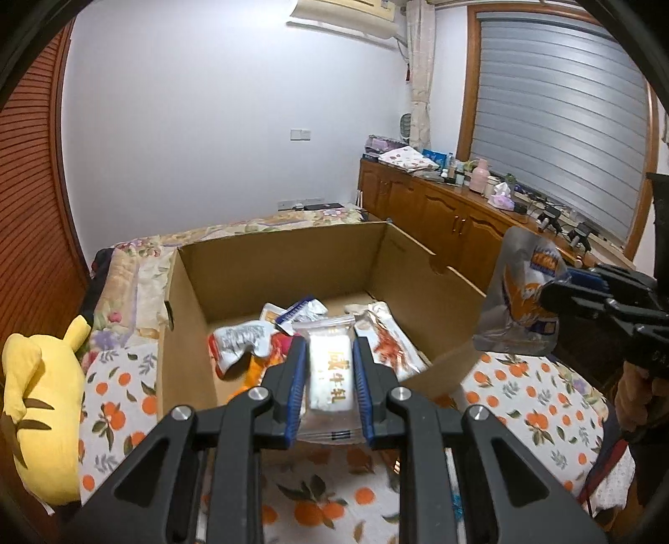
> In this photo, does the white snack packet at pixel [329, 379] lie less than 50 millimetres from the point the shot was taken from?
no
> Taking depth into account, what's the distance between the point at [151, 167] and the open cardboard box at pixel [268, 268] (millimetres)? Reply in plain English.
Straight line: 1805 millimetres.
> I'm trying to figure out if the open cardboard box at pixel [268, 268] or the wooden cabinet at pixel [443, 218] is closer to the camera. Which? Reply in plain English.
The closer one is the open cardboard box.
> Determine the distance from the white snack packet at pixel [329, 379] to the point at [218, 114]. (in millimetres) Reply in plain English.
Approximately 1987 millimetres.
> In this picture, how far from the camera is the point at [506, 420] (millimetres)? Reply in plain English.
About 233 millimetres.
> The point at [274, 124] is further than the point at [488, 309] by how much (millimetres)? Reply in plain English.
Estimated 1545 millimetres.
